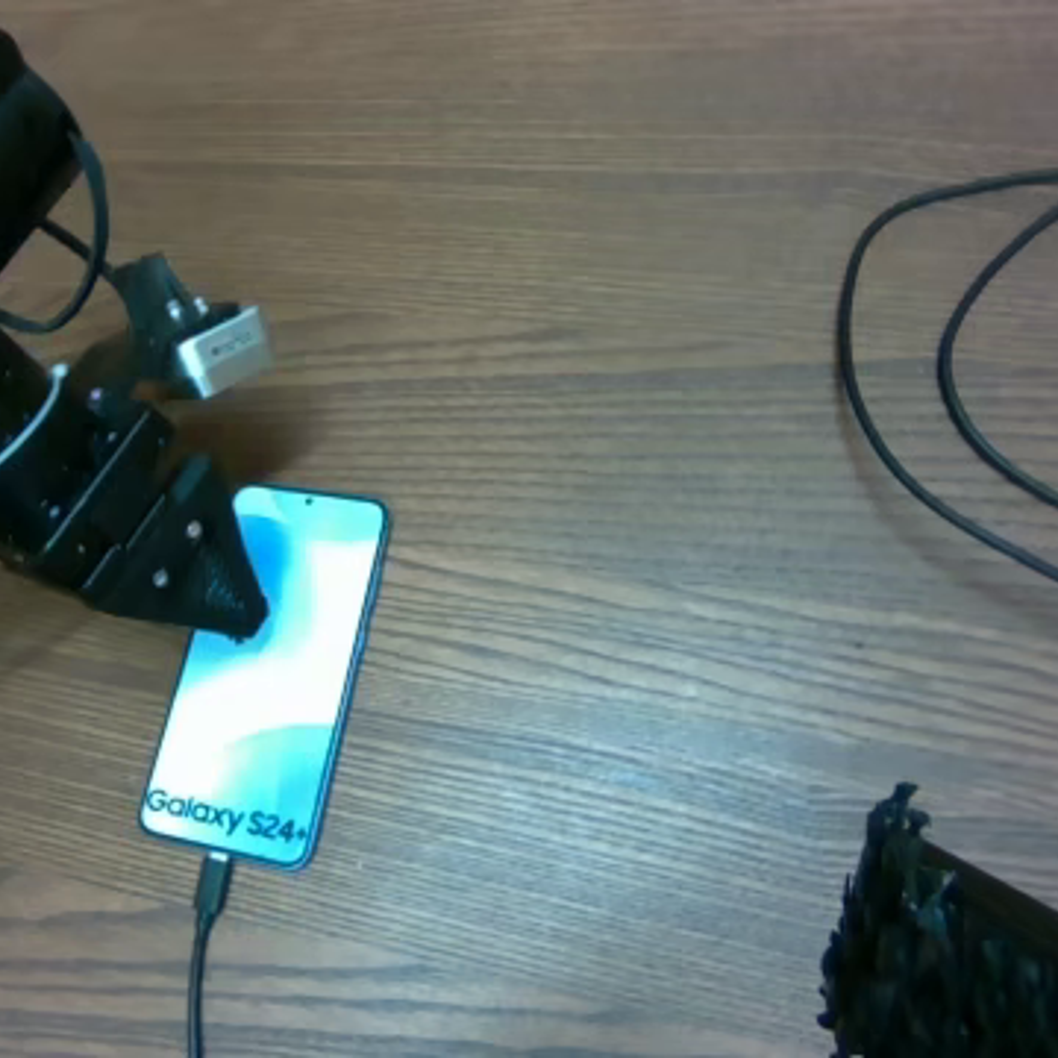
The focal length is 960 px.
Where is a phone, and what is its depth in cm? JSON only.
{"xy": [265, 686], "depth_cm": 40.1}
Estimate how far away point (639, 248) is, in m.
0.461
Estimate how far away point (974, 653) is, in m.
0.365
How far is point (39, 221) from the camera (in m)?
0.324
